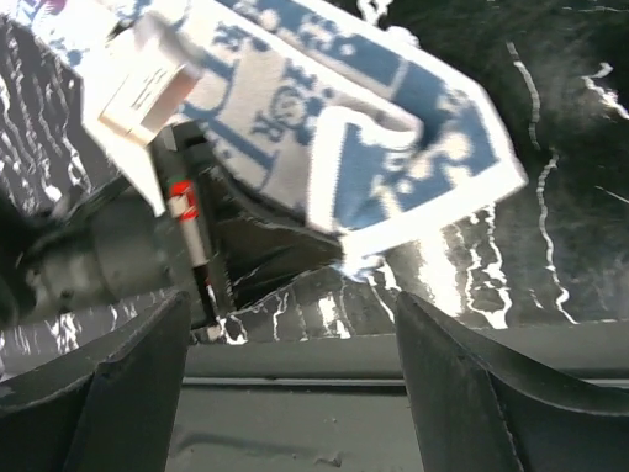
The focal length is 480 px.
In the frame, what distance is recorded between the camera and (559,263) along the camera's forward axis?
0.255 meters

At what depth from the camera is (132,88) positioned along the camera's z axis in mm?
182

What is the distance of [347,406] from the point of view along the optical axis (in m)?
0.353

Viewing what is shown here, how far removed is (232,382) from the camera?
16.40 inches

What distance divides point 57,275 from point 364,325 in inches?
7.60

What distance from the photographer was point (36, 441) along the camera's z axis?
61 mm

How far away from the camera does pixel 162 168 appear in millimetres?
212

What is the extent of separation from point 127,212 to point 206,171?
4.5cm

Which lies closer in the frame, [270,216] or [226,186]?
[226,186]

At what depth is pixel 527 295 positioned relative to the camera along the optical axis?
0.267 meters

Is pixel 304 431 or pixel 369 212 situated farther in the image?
pixel 304 431

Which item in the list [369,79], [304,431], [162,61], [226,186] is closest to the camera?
[162,61]

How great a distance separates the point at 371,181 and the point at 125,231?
13.7cm

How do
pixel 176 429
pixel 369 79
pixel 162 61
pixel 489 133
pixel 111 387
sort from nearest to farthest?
pixel 111 387
pixel 162 61
pixel 489 133
pixel 369 79
pixel 176 429

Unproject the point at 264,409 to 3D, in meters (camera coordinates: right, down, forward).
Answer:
(-0.042, 0.145, 0.400)

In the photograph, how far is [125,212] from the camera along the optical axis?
22.9cm

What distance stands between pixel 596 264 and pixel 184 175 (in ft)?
0.675

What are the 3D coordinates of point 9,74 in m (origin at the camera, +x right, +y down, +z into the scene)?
(-0.310, -0.164, 0.477)

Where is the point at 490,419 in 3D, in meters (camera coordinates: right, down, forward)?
(0.029, 0.030, 0.079)

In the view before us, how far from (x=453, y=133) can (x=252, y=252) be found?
12.5 cm

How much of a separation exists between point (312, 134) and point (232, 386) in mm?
234

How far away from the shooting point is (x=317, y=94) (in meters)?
0.299

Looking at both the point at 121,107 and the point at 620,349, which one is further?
the point at 620,349
